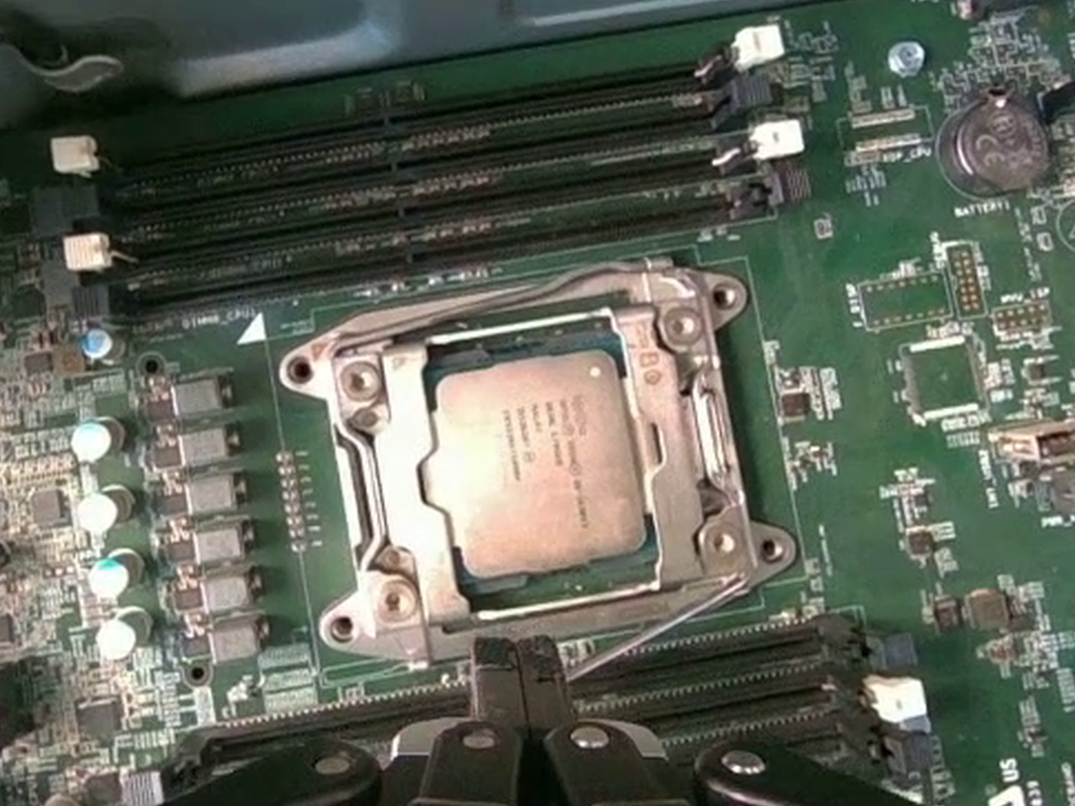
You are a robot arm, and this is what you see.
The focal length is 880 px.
[request] Quick one: is the shiny cpu cover near (536, 465) under 8cm wide?
a: No b: Yes
[reply] b
[request] What's the distance from my viewpoint to the shiny cpu cover near (536, 465)?
a: 9.3cm b: 18.3cm
[reply] b
[request] Distance of the green motherboard near (909, 514) from the lens?
a: 19.2cm b: 35.3cm
[reply] a
